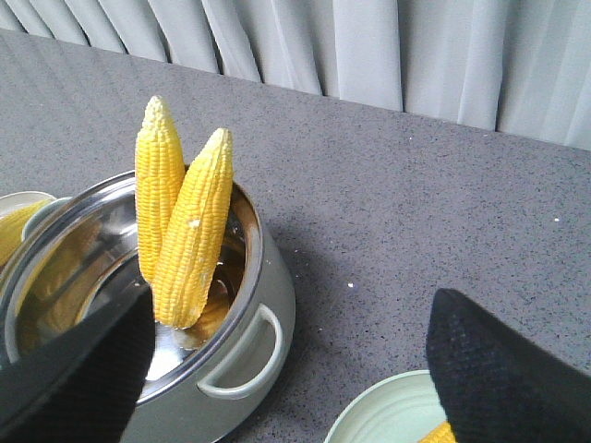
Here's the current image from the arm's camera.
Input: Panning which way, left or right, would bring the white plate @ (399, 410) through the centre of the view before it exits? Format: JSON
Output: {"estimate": "right"}
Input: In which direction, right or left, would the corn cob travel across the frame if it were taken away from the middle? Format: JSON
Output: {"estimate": "left"}
